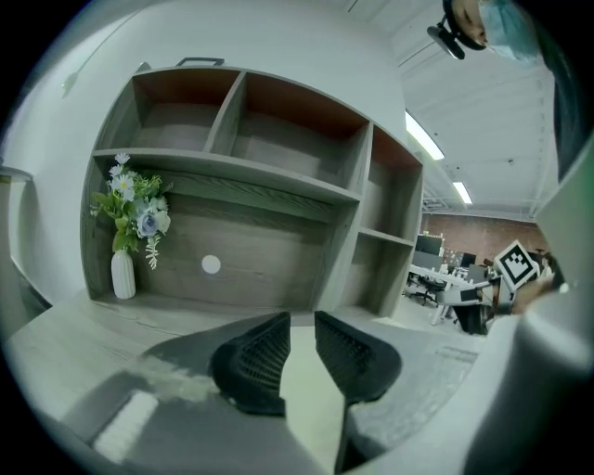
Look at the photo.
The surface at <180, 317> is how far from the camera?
9 in
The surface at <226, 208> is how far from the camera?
12 in
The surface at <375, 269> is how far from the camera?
20 in
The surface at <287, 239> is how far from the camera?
15 in
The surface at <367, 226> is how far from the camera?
18 in
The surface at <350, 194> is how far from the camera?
11 in
